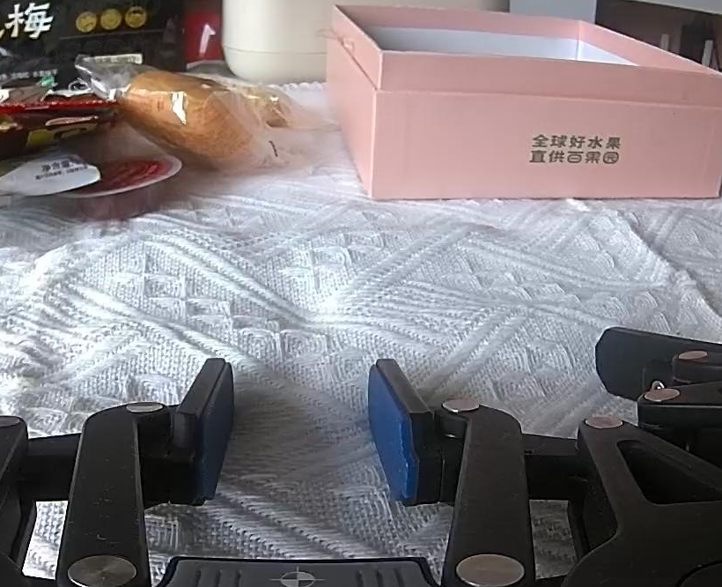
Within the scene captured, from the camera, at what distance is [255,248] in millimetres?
217

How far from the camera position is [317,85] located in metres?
0.474

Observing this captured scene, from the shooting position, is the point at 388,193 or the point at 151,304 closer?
the point at 151,304

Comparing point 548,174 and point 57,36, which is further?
point 57,36

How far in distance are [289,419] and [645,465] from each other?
0.089 m

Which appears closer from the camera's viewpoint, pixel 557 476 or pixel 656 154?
pixel 557 476

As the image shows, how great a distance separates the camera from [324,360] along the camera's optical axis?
175mm

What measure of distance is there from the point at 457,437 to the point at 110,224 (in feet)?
0.609

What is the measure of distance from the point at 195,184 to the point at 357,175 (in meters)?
0.078

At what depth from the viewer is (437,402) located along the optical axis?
0.167m

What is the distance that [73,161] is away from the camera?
0.238m

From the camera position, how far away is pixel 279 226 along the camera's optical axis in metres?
0.258

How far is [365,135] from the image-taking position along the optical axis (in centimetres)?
29.1

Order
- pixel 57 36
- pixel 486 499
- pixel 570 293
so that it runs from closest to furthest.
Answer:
pixel 486 499 → pixel 570 293 → pixel 57 36

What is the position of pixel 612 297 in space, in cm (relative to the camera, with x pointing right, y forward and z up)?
(8.2, 20.3, -0.3)

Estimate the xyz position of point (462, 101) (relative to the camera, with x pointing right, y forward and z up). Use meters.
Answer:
(0.044, 0.269, 0.080)

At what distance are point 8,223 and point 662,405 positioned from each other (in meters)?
0.232

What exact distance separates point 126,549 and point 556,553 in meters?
0.082

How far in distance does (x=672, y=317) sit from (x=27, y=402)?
0.189 m

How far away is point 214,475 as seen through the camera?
0.115m

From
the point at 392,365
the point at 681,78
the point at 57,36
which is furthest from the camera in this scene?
the point at 57,36

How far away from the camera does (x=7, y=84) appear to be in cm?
43.0

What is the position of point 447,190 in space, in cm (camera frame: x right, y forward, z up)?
(3.9, 28.8, 4.5)
